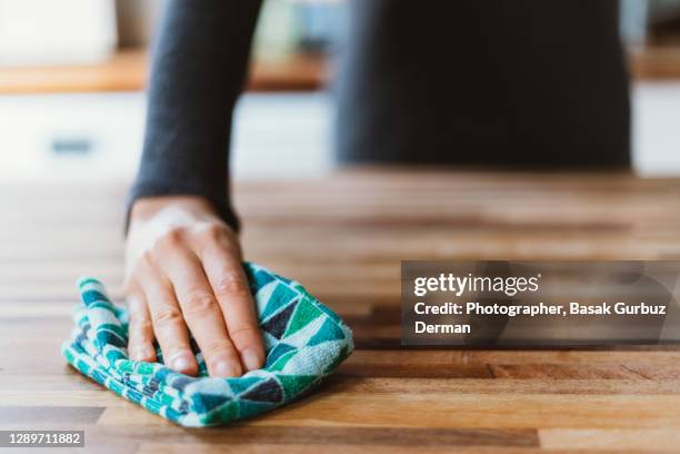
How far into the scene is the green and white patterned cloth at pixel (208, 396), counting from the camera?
About 0.932 meters from the camera.
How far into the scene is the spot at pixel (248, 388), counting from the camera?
About 0.948 meters from the camera.
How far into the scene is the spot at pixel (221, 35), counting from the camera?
About 1.315 meters from the camera.
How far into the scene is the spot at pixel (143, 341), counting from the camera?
About 1.044 meters from the camera.
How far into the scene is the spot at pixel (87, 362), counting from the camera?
About 1.027 meters from the camera.
